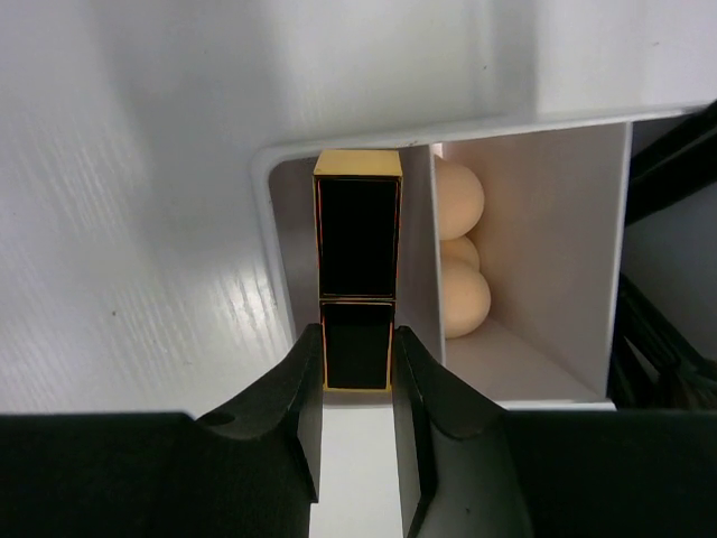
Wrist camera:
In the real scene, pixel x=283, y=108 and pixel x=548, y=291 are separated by 13.6 cm, point to point.
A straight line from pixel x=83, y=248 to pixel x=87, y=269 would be 1.0 cm long.
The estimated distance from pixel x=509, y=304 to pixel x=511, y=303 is 0.2 cm.
